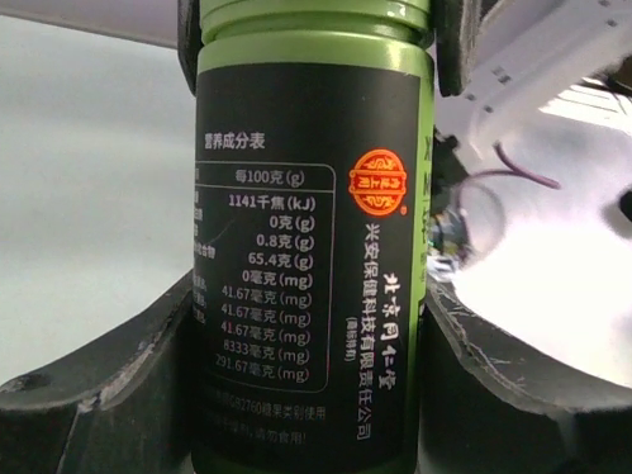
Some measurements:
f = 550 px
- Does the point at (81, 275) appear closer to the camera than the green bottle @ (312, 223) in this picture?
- no
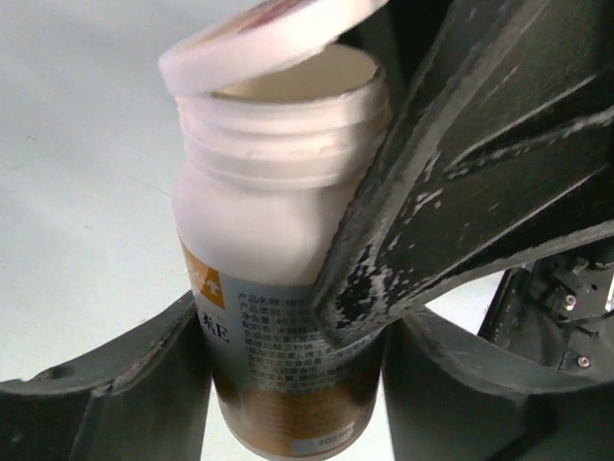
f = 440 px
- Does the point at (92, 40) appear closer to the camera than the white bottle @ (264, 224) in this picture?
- no
